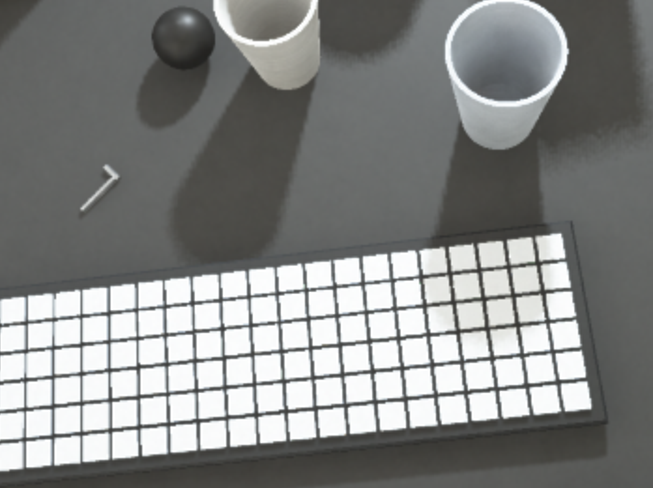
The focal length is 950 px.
The distance from the camera to the cup seen at (268,14) minus the distance to the spot at (507,107) comes out to 11.4 cm.
The depth at the spot at (493,90) is 65.8 cm.
The spot at (324,283) sits 62.6 cm from the camera.
Relative to the camera, the spot at (23,373) sits at a depth of 63.7 cm.
Measured in 3D, the distance from the cup seen at (268,14) to the spot at (382,419) is 29.0 cm.
The z-distance from the camera to the spot at (515,133) is 61.4 cm.
